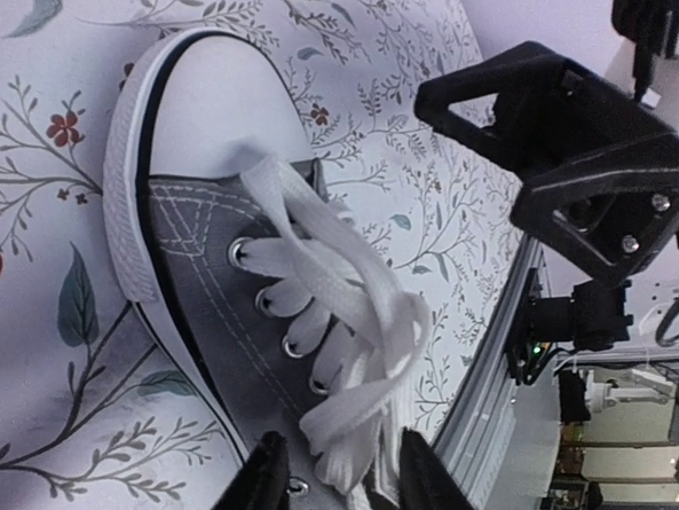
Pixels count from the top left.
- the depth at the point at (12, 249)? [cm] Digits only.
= 8.9
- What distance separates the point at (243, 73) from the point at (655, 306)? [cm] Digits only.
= 48.2
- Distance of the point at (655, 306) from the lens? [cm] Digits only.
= 35.2
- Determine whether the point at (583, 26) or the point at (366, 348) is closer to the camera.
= point at (366, 348)
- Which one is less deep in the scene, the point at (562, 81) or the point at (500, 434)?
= point at (562, 81)
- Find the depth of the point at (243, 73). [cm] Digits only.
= 11.1
